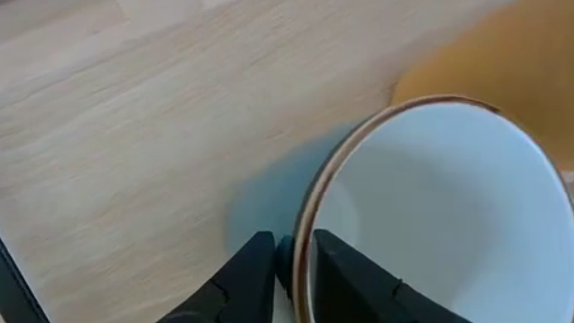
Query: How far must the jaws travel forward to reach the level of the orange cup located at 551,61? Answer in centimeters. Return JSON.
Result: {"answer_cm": 3.8}
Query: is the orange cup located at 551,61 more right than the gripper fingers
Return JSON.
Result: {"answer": true}
